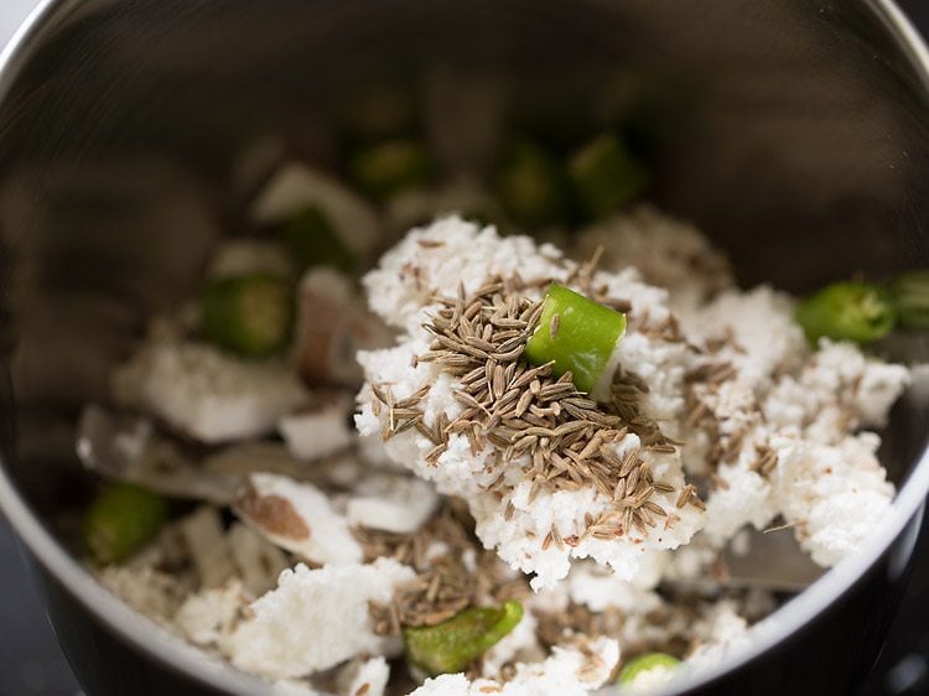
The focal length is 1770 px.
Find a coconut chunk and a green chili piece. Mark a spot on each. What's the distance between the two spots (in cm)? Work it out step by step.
Coconut chunk: at (207, 390), depth: about 24.5 cm
Green chili piece: at (460, 638), depth: about 21.3 cm
Gap in the image plane: about 4.6 cm
Depth gap = 24.5 - 21.3 = 3.2 cm
Distance = sqrt(gap in the image plane^2 + depth gap^2) = sqrt(4.6^2 + 3.2^2) = 5.6 cm
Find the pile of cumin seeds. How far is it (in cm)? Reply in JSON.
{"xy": [533, 413], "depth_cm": 20.4}
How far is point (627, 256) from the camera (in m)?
0.249
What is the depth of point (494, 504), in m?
0.207
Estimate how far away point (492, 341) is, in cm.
20.8
